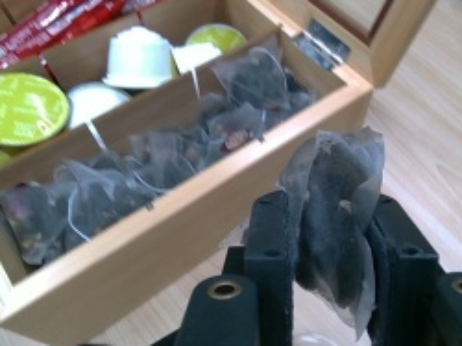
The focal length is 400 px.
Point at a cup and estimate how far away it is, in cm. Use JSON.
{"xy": [139, 50], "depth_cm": 25.6}
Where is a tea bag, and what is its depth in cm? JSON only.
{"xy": [340, 208], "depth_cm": 9.0}
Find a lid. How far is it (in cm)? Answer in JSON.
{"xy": [15, 104], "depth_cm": 23.3}
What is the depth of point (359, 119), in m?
0.266
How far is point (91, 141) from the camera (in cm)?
23.1
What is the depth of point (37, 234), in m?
0.207
